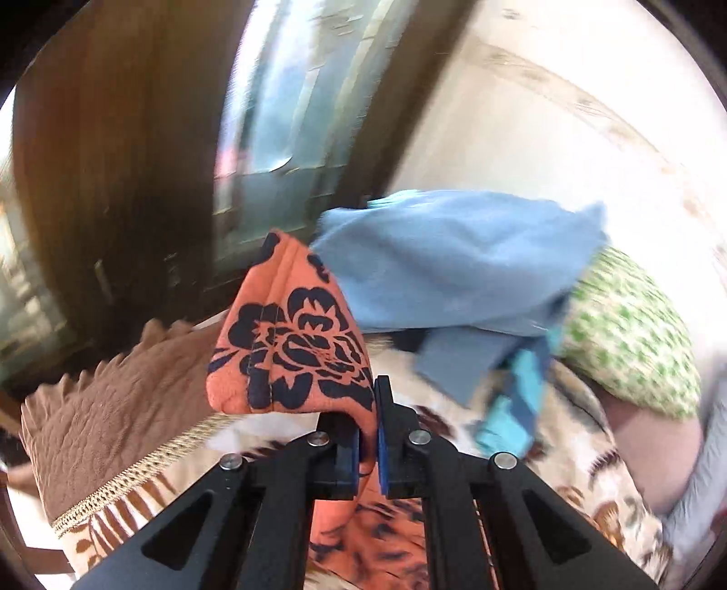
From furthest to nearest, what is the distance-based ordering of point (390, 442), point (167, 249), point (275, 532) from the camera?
point (167, 249) > point (390, 442) > point (275, 532)

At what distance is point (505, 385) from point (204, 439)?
0.339m

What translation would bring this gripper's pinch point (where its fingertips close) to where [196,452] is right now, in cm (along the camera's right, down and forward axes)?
(-13.3, 7.8, 4.3)

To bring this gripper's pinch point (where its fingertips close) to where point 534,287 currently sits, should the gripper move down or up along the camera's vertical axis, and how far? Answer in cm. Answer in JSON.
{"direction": "up", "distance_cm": 6.3}

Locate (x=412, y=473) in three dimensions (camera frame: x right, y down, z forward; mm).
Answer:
(13, 43, 64)

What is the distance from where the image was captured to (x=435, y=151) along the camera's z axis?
796 mm

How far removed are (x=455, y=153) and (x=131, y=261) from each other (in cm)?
93.1

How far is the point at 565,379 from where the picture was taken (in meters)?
0.368

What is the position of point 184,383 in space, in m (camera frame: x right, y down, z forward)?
(-0.160, 0.064, 0.208)

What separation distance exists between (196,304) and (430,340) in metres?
0.620

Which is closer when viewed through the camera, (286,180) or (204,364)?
(204,364)

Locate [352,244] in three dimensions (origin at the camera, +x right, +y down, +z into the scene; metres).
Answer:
(-0.011, -0.072, 0.294)

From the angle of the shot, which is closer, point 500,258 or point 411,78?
point 500,258

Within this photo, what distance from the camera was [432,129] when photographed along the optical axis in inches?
29.67

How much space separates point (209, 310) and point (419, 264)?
2.152 feet

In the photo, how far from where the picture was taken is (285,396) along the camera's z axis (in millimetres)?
79

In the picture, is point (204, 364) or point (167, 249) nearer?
point (204, 364)

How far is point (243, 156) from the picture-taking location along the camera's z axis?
47.1 centimetres

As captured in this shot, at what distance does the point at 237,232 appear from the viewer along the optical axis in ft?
2.005

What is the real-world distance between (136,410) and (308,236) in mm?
731

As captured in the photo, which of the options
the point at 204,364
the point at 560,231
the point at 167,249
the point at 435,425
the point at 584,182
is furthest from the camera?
the point at 584,182

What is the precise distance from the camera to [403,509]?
0.637ft

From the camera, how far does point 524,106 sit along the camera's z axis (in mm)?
537

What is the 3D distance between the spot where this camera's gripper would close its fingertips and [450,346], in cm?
20.9

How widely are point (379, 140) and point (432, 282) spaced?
63.9 centimetres

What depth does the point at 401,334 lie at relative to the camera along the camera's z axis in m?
0.325

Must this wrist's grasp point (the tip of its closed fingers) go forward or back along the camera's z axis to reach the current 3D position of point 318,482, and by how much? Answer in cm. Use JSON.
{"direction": "back", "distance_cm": 6.9}
